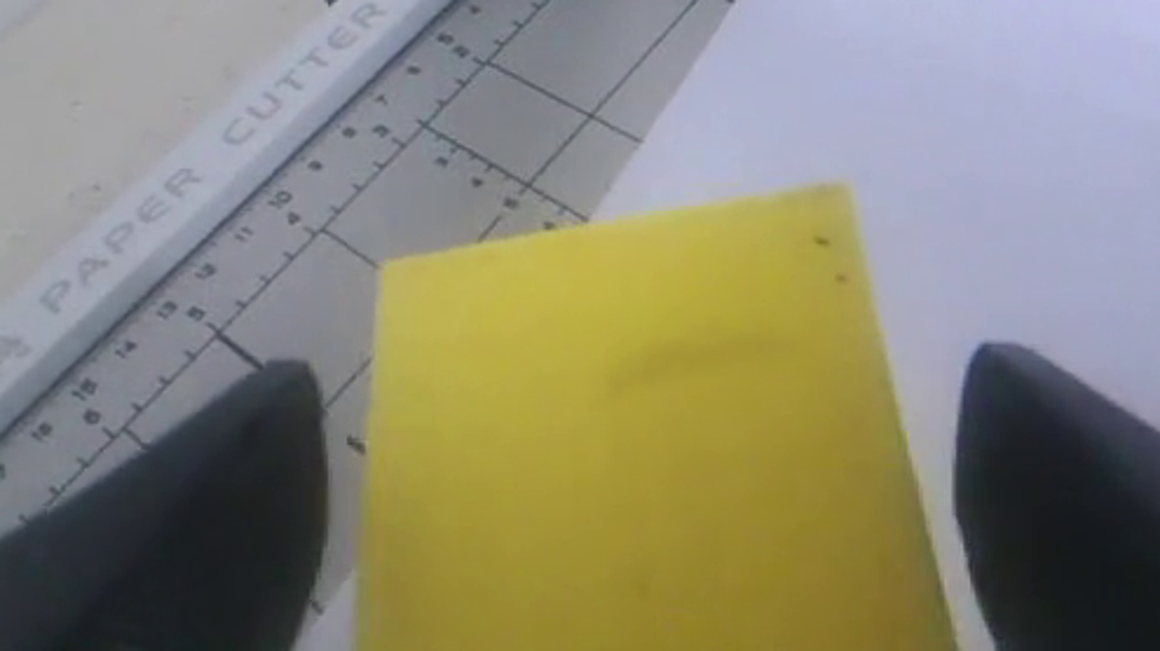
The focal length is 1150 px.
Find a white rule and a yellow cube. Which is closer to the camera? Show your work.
White rule: at (226, 167), depth ≈ 24.7 cm
Yellow cube: at (650, 530), depth ≈ 12.9 cm
Compare the depths: 12.9 < 24.7
Answer: yellow cube
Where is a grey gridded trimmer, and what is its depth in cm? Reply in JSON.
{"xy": [483, 108], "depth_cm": 25.1}
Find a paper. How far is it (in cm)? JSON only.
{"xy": [1025, 108], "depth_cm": 22.7}
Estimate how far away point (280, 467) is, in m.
0.112
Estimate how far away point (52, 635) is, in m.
0.071
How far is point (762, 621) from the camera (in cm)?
12.1
